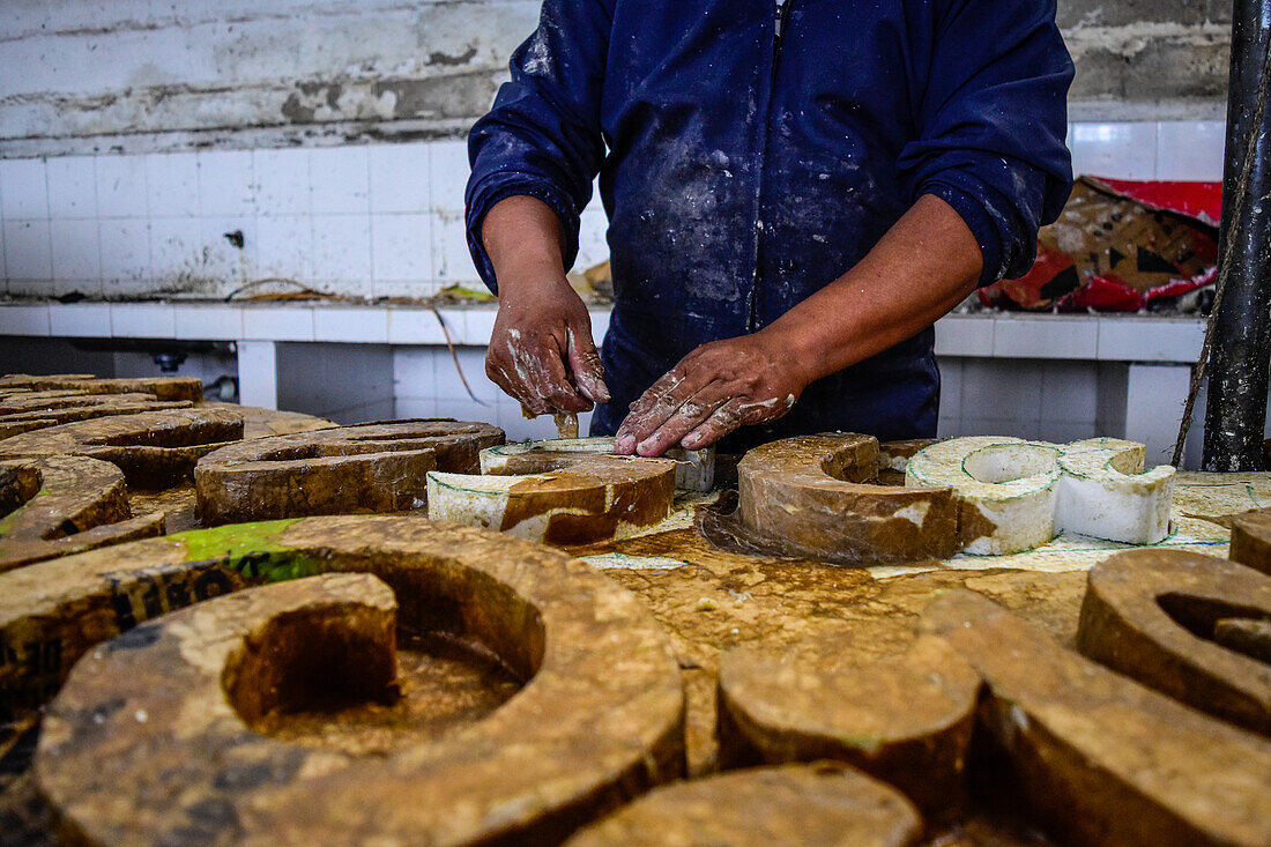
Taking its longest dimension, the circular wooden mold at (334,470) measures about 10 inches.
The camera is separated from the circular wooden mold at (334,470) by 31 inches.
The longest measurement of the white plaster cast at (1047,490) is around 8 inches.
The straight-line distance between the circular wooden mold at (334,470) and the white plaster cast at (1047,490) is 21 inches.
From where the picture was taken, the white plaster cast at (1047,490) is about 28 inches away.
